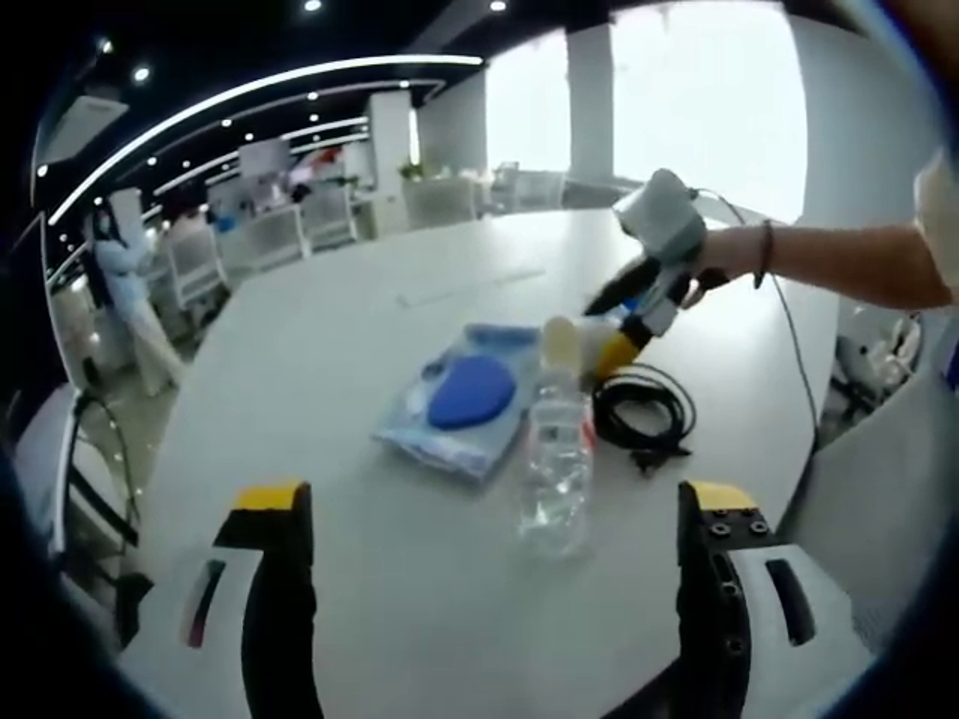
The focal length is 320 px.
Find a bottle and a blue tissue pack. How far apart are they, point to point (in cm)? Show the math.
Bottle: at (555, 493), depth ≈ 18.9 cm
Blue tissue pack: at (457, 415), depth ≈ 29.2 cm
Difference in the image plane ≈ 7.9 cm
Depth difference = 29.2 - 18.9 = 10.3 cm
Distance = √(difference in the image plane² + depth difference²) = √(7.9² + 10.3²) = 13.0 cm
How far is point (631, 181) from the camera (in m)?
2.25
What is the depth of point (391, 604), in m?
0.15
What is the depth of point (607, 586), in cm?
15.9
